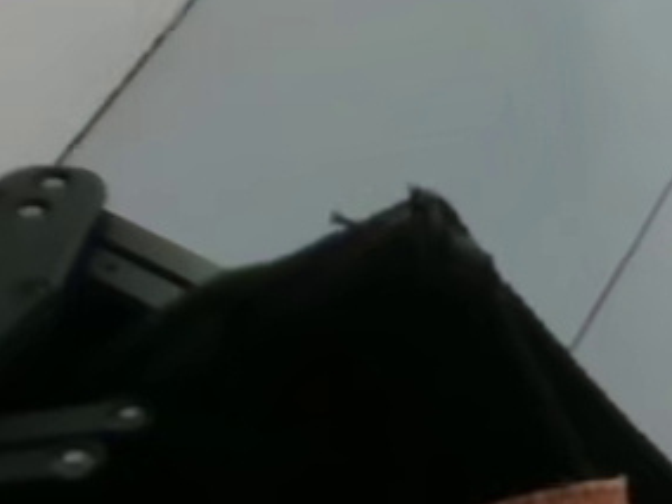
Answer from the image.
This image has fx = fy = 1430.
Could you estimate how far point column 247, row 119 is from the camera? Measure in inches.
approximately 37.0 in
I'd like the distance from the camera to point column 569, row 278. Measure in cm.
approximately 76.0 cm
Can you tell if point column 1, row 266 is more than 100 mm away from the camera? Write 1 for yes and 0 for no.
1
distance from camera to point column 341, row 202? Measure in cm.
approximately 86.4 cm
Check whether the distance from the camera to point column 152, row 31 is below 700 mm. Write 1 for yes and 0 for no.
0
